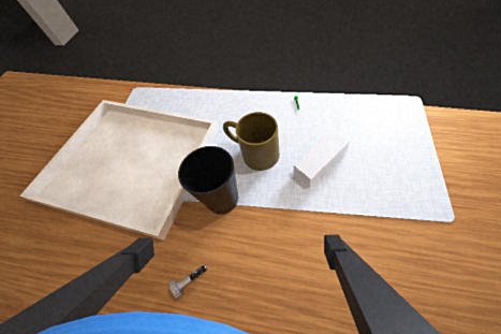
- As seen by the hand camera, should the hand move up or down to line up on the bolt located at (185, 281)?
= down
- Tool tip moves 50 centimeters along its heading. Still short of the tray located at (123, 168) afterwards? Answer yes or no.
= no
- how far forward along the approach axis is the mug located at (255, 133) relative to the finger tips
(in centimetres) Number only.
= 33.3
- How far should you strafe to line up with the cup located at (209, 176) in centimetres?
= 8.4 left
